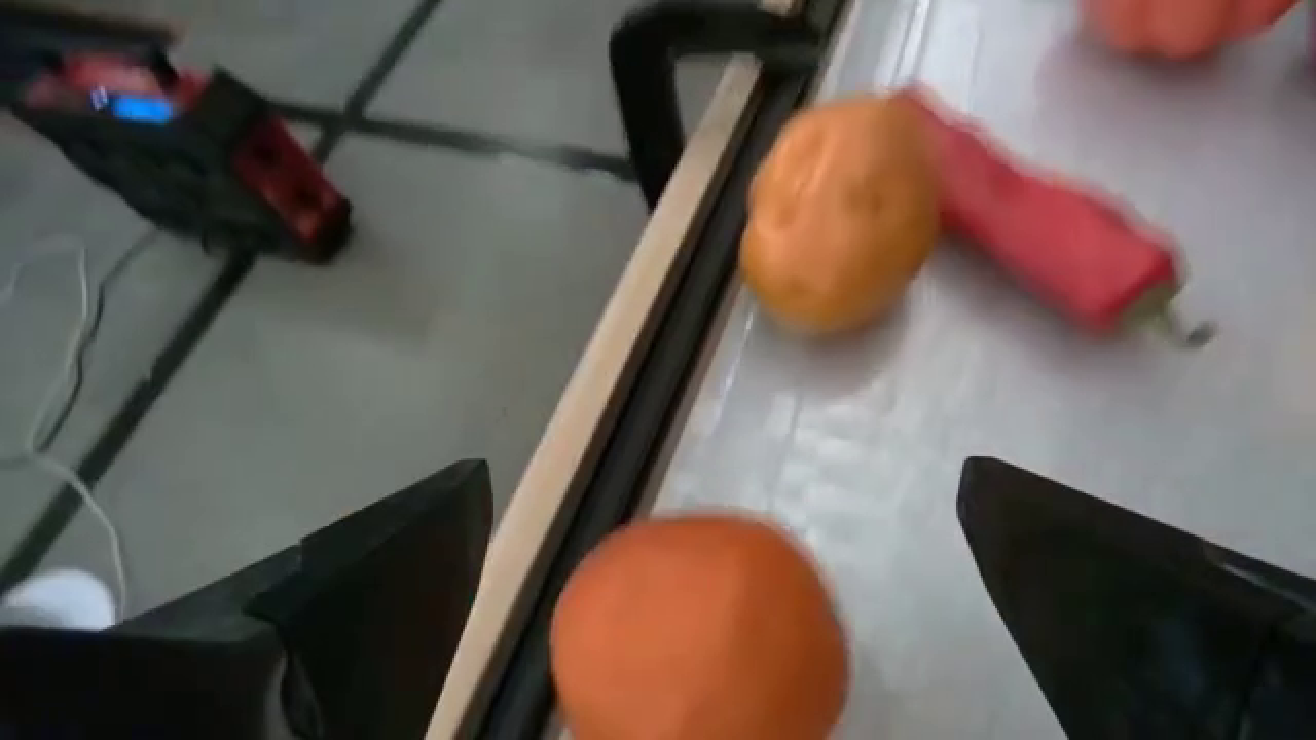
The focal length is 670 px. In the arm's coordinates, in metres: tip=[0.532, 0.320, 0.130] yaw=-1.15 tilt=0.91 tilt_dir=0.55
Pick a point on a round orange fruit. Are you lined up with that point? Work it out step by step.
Round orange fruit: at (700, 632)
Going straight down, the gripper lands at: (749, 583)
Gap right in the image ≈ -0.012 m
Gap up in the image ≈ -0.011 m
Image right, in the arm's axes = (cos(yaw), sin(yaw)) = (cos(-1.15), sin(-1.15)) = (0.408, -0.913)
Image up, in the arm's axes = (-sin(yaw), cos(yaw)) = (0.913, 0.408)
Move = gap right × image right + gap up × image up = -0.012 × (0.408, -0.913) + (-0.011) × (0.913, 0.408) = (-0.015, 0.006) m
Goal = tip + move = (0.532, 0.320) + (-0.015, 0.006) = (0.517, 0.326) m
Distance to move = √((-0.015)² + 0.006²) = 0.016 m
Lined up (within 0.02 m)? 0.016 < 0.02, so yes
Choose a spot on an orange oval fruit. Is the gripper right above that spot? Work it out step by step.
Orange oval fruit: at (844, 206)
Going straight down, the gripper lands at: (749, 583)
Gap right in the image ≈ 0.039 m
Gap up in the image ≈ 0.117 m
Image right, in the arm's axes = (cos(yaw), sin(yaw)) = (cos(-1.15), sin(-1.15)) = (0.408, -0.913)
Image up, in the arm's axes = (-sin(yaw), cos(yaw)) = (0.913, 0.408)
Move = gap right × image right + gap up × image up = 0.039 × (0.408, -0.913) + 0.117 × (0.913, 0.408) = (0.123, 0.012) m
Goal = tip + move = (0.532, 0.320) + (0.123, 0.012) = (0.655, 0.332) m
Distance to move = √(0.123² + 0.012²) = 0.124 m
Lined up (within 0.02 m)? 0.124 ≥ 0.02, so no
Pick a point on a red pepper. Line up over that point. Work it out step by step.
Red pepper: at (1045, 231)
Going straight down, the gripper lands at: (749, 583)
Gap right in the image ≈ 0.108 m
Gap up in the image ≈ 0.119 m
Image right, in the arm's axes = (cos(yaw), sin(yaw)) = (cos(-1.15), sin(-1.15)) = (0.408, -0.913)
Image up, in the arm's axes = (-sin(yaw), cos(yaw)) = (0.913, 0.408)
Move = gap right × image right + gap up × image up = 0.108 × (0.408, -0.913) + 0.119 × (0.913, 0.408) = (0.153, -0.050) m
Goal = tip + move = (0.532, 0.320) + (0.153, -0.050) = (0.685, 0.270) m
Distance to move = √(0.153² + (-0.050)²) = 0.161 m
Lined up before moving (within 0.02 m)? 0.161 ≥ 0.02, so no
